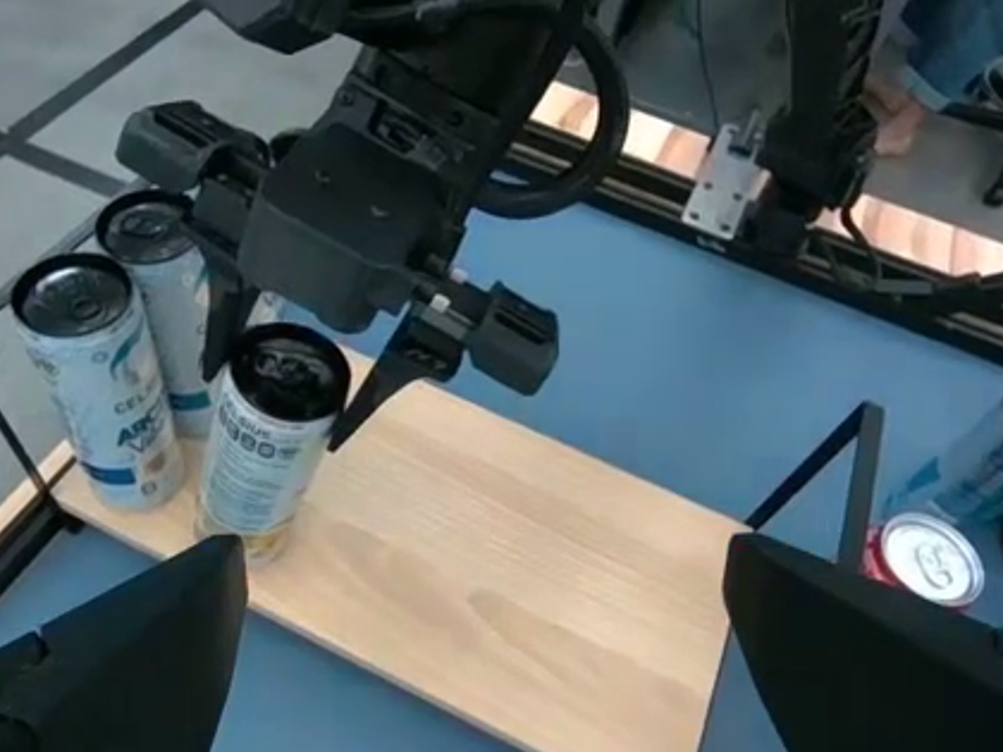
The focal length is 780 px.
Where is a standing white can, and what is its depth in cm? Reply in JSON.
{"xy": [271, 440], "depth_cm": 34.9}
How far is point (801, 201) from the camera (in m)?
0.68
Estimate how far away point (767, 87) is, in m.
2.52
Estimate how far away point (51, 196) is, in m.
1.78
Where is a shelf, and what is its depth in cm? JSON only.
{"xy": [528, 593], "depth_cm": 46.8}
